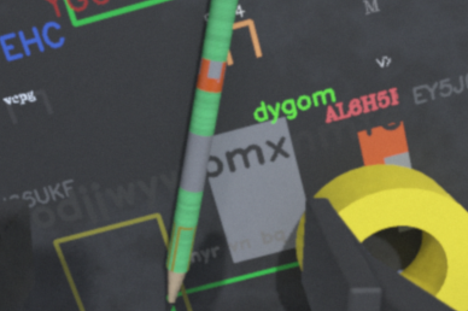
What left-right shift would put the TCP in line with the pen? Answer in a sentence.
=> The side offset from the fingertips to the pen works out to 1.1 cm right.
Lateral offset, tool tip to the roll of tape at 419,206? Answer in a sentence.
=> The TCP must translate sideways to align with the roll of tape, by 7.4 cm right.
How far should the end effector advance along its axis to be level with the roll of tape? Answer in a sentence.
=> To be level with the roll of tape, the gripper must still advance 3.7 cm.
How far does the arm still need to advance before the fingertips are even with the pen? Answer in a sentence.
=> The gripper's remaining advance to be level with the pen is 4.8 cm.
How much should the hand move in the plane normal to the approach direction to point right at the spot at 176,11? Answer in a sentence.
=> The in-plane displacement between the gripper axis and the spot at 176,11 amounts to 0.0 cm right and 4.8 cm up.
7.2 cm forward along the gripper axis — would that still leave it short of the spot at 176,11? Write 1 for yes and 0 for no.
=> 0
